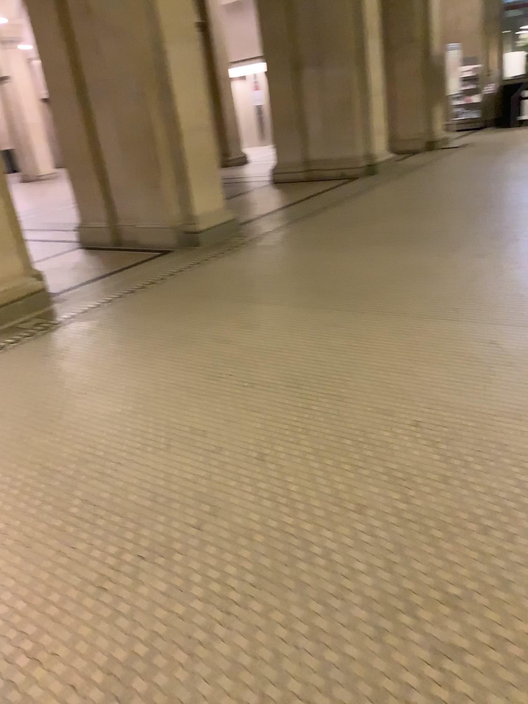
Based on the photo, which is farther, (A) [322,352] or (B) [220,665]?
(A) [322,352]

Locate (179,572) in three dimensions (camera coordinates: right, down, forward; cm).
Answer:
(-27, 72, 185)

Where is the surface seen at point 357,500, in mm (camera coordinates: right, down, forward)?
(334, 551, 2059)

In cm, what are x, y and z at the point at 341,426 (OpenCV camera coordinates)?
(34, 36, 253)

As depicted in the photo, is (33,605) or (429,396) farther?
(429,396)

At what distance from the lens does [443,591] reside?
1.64m

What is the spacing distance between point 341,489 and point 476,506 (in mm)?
462

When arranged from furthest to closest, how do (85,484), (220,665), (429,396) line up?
(429,396) > (85,484) > (220,665)

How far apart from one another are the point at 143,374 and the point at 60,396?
0.46 metres

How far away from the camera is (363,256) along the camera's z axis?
495 cm

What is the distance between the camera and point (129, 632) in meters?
1.66

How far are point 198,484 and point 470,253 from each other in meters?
3.31

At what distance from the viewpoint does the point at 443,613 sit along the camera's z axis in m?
1.58

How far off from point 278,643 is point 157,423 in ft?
4.59

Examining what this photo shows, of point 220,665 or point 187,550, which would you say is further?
point 187,550

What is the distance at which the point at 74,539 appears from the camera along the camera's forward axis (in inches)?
81.6

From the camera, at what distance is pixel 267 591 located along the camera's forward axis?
1.73m

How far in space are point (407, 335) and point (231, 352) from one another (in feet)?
3.36

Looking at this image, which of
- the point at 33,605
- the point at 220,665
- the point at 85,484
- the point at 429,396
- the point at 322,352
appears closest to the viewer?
the point at 220,665

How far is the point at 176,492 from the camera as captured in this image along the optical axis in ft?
7.37

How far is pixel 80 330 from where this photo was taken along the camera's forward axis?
4.23m

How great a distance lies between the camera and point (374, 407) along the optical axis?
2643 millimetres

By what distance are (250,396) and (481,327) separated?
1394 mm
